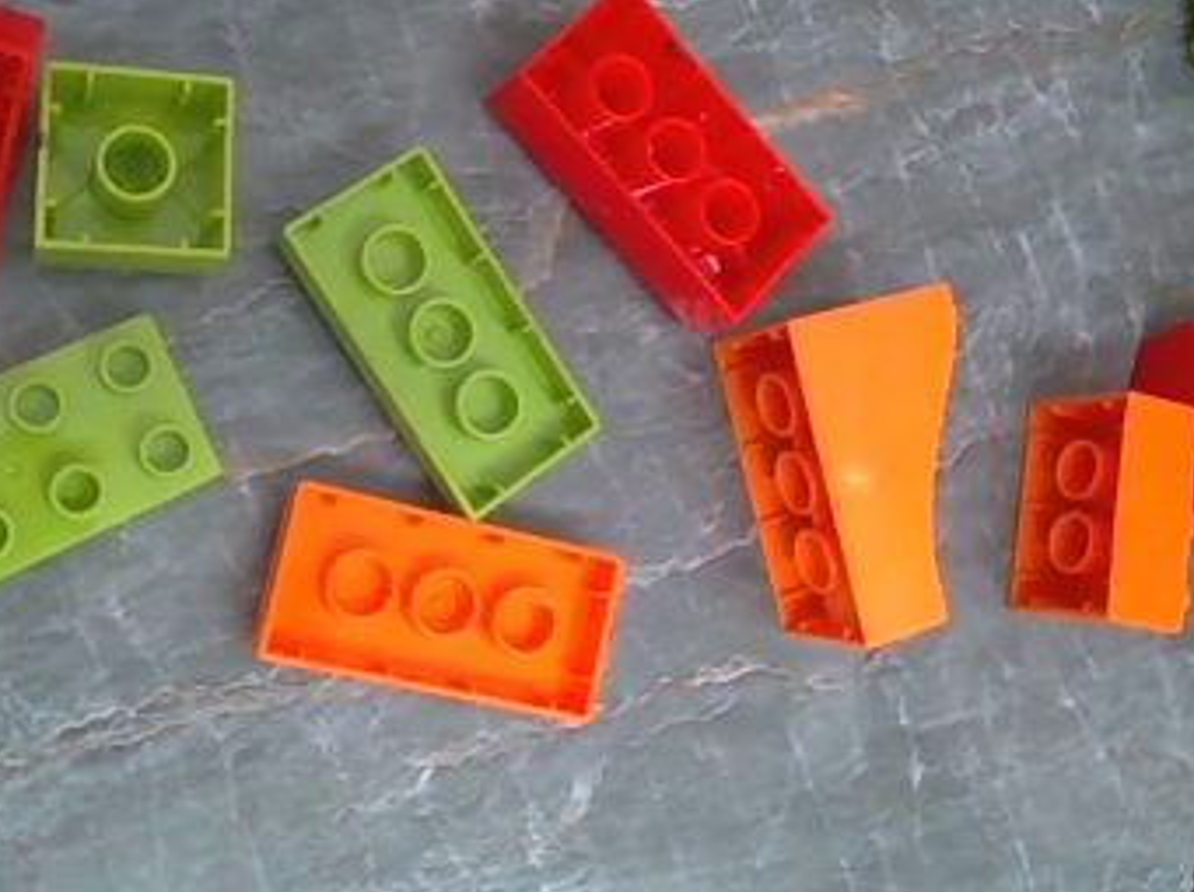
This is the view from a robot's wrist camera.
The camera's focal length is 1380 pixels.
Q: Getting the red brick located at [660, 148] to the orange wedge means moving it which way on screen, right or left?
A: right
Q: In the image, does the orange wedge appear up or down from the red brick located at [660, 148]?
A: down
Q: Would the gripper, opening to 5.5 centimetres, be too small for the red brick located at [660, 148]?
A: No
